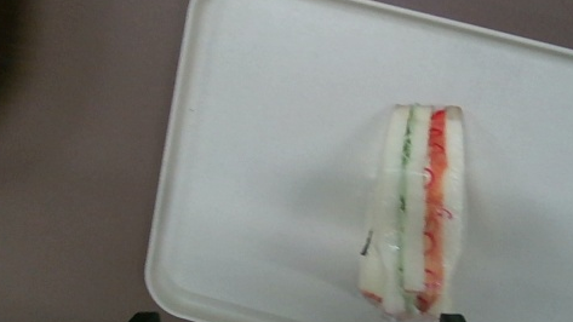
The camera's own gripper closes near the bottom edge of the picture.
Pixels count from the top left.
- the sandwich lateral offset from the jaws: 59 mm to the right.
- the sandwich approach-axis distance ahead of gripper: 115 mm.
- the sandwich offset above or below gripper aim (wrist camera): 8 mm up.
